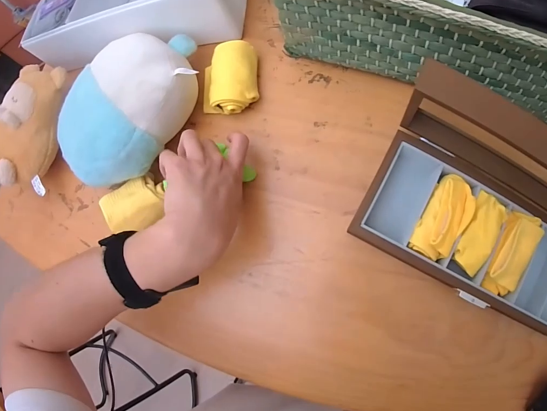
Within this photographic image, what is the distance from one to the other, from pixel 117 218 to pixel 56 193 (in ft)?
0.648

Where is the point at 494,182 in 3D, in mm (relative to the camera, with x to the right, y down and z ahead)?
(238, -21, 299)

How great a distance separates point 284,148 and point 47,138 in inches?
14.33

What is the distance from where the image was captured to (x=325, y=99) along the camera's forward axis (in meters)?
0.397

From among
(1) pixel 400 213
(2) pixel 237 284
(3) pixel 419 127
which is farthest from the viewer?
(2) pixel 237 284

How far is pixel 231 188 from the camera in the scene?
310 millimetres

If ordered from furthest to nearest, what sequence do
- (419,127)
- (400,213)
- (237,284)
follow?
(237,284)
(400,213)
(419,127)

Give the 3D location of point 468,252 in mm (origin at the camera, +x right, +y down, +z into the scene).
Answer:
(198, 51, 296)

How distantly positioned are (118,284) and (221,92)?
250 mm

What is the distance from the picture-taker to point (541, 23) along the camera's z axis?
23.1 centimetres

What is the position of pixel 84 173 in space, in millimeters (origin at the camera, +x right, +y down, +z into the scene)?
(-242, -37, 372)

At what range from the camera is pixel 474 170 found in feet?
1.004

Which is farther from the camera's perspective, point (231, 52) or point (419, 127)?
point (231, 52)

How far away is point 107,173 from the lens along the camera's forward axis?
0.358 meters

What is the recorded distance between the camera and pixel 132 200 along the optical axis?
0.375 meters

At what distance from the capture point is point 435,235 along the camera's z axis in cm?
29.5

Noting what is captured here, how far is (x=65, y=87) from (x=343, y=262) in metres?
0.490

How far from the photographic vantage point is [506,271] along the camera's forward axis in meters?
0.273

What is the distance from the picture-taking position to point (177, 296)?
0.406 m

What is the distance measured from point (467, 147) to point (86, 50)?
1.715 feet

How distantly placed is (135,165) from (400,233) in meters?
0.314

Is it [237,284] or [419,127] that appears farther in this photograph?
[237,284]
